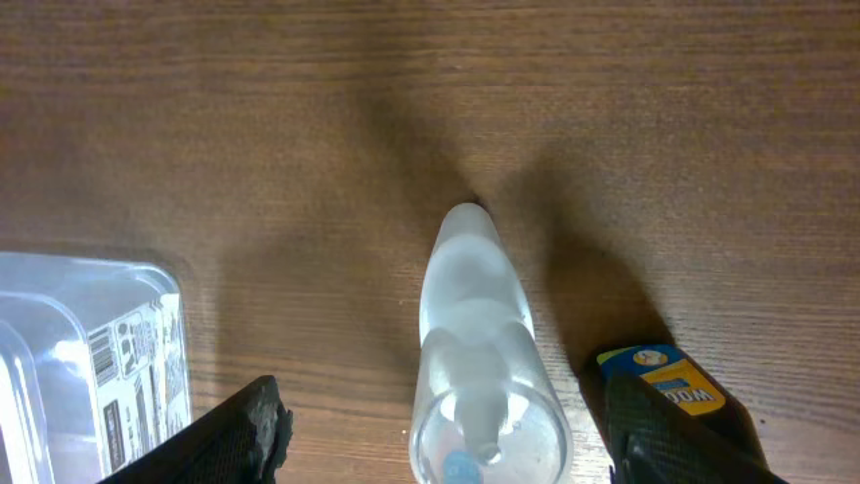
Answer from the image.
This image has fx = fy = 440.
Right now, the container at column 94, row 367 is 14cm from the gripper tips.
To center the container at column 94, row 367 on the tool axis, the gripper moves 13cm left and 4cm down.
